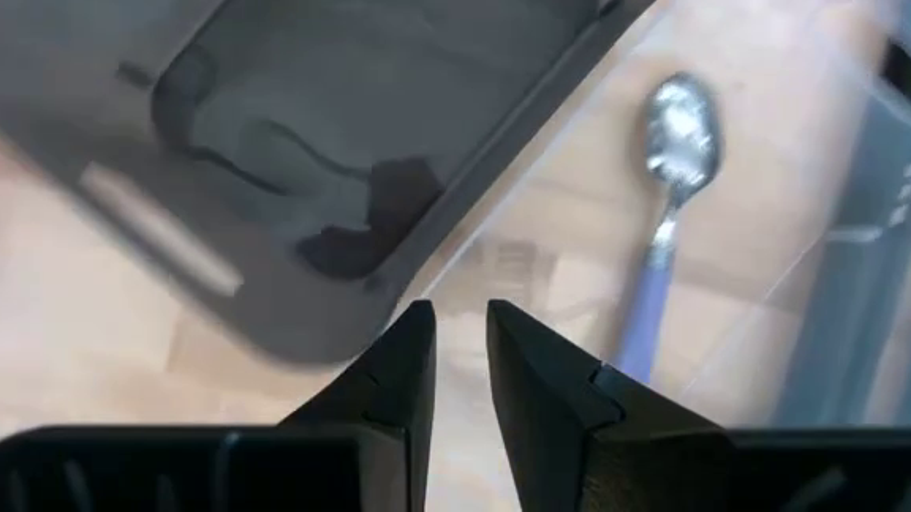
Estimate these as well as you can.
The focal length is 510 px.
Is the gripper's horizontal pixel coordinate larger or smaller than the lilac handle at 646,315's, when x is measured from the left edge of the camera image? smaller
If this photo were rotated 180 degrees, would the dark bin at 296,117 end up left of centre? no
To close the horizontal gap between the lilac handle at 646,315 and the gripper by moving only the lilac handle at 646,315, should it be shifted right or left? left
